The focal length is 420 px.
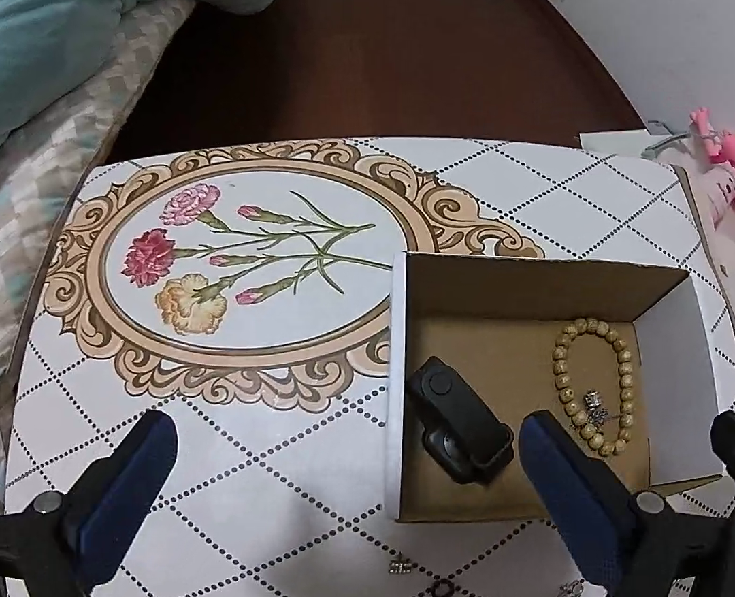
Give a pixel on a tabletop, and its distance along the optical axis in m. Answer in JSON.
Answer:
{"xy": [220, 517], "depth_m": 0.203}

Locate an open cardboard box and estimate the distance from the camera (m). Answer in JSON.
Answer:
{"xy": [676, 367], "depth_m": 0.199}

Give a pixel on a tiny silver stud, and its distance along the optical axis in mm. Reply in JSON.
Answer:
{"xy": [400, 565], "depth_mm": 193}

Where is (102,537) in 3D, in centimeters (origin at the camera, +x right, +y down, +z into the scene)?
(-5.2, 4.9, 6.1)

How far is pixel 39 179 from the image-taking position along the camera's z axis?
30.2cm

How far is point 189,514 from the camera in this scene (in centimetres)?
20.3

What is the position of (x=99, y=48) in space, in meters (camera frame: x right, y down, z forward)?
(-0.319, -0.303, 0.361)

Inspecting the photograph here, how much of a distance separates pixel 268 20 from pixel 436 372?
4.865 ft

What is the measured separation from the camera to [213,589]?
7.23 inches

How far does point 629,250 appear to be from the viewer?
280mm

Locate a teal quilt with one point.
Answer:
(2, 53)

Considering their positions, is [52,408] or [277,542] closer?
[277,542]

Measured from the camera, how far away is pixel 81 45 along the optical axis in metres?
0.322

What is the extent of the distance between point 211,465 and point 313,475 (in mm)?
60

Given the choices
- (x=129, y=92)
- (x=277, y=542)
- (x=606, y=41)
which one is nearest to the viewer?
(x=277, y=542)

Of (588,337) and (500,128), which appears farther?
(500,128)

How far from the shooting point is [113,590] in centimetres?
17.5

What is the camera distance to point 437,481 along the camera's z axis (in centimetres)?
21.3

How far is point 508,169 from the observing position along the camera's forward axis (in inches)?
12.19

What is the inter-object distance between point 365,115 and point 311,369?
34.43 inches

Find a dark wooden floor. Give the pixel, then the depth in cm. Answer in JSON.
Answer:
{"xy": [376, 60], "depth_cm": 107.6}

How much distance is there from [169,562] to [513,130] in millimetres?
1074
